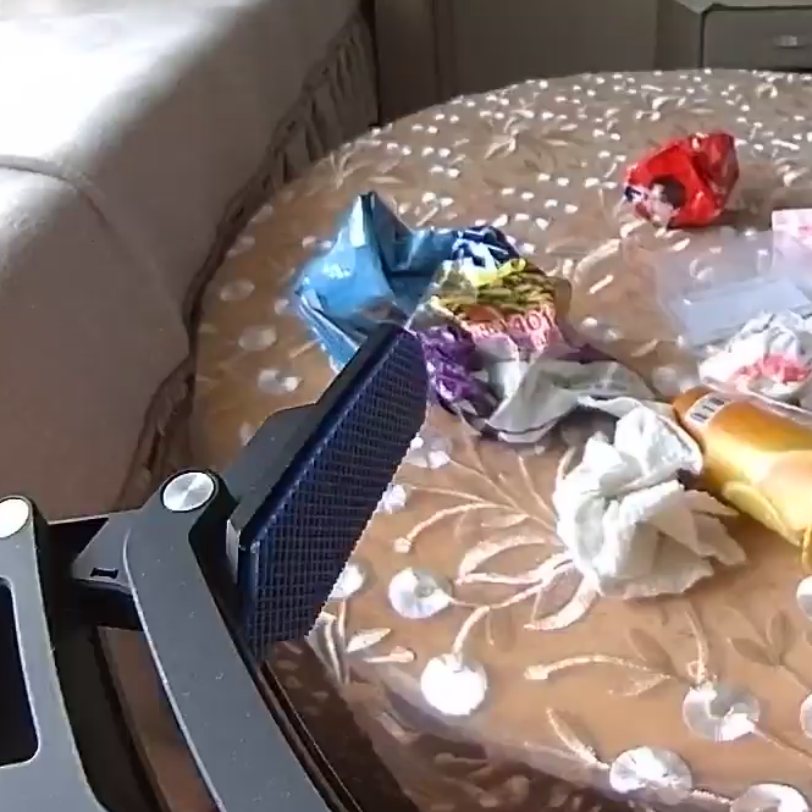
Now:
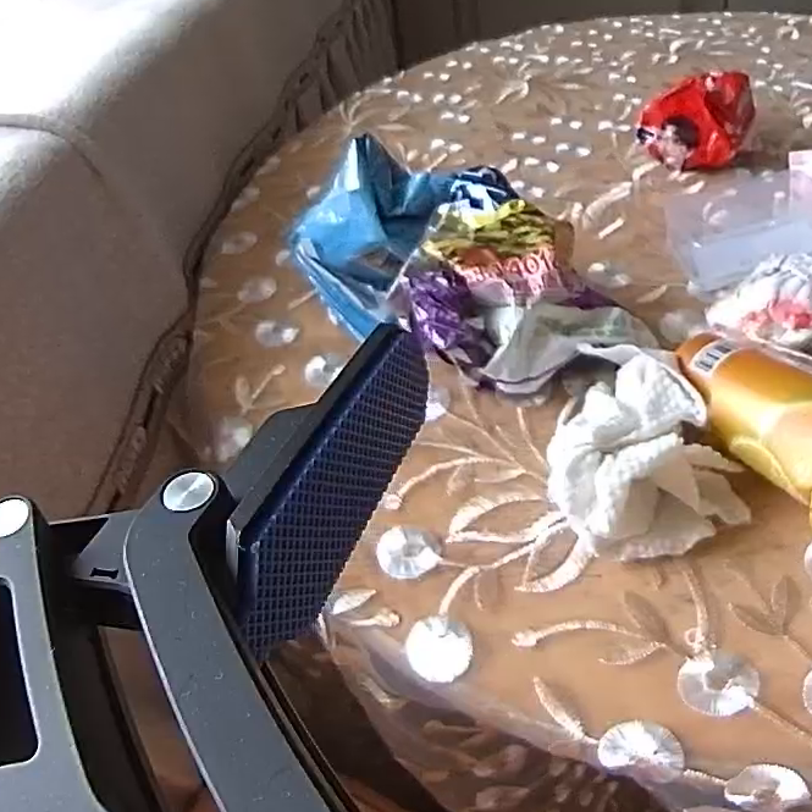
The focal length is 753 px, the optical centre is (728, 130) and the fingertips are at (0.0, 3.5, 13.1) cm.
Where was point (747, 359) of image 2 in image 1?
[740, 411]
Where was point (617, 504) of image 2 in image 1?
[623, 546]
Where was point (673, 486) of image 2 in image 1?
[673, 529]
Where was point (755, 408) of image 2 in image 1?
[748, 457]
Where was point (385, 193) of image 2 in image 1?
[389, 249]
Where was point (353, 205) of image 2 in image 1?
[358, 261]
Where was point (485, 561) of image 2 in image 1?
[495, 600]
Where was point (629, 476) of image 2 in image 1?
[634, 519]
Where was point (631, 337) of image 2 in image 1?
[629, 390]
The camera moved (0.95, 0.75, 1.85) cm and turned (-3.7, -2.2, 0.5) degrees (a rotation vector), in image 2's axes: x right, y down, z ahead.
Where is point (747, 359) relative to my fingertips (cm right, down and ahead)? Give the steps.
In image 1: (740, 411)
Lens distortion: small
With the camera's turn undone = (740, 411) rotated by (3.7, 2.2, -0.5) degrees = (771, 357)
Shift in x = 771 − 747 = 24 px
Pixels from centre = 771 − 728 = 43 px
Depth = (focal length × move right − pixels from centre × move ahead) ÷ shift = (753 × 0.95 − 43 × 1.85) ÷ 24 = (715.35 − 79.55) ÷ 24 = 635.8 ÷ 24 = 26.5 cm
Right of the camera ≈ 0.7 cm
Down from the camera ≈ 8.4 cm
Offset = (right, down, depth) − fingertips = (0.7, 8.4, 26.5) − (0.0, 3.5, 13.1) = (0.7, 4.9, 13.4) cm
If I closed now, would that point be between the fingertips? no
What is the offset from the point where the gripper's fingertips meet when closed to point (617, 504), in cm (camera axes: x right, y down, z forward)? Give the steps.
In image 1: (623, 546)
Lens distortion: large, but it has little effect on this depth
With the camera's turn undone = (623, 546) rotated by (3.7, 2.2, -0.5) degrees = (659, 484)
Shift in x = 659 − 617 = 42 px
Pixels from centre = 659 − 728 = -69 px
Depth = (focal length × move right − pixels from centre × move ahead) ÷ shift = (753 × 0.95 − (-69) × 1.85) ÷ 42 = (715.35 − (-127.65)) ÷ 42 = 843 ÷ 42 = 20.1 cm
Right of the camera ≈ -3.3 cm
Down from the camera ≈ 11.1 cm
Offset = (right, down, depth) − fingertips = (-3.3, 11.1, 20.1) − (0.0, 3.5, 13.1) = (-3.3, 7.6, 7.0) cm
If I closed now, would that point be between the fingertips? no
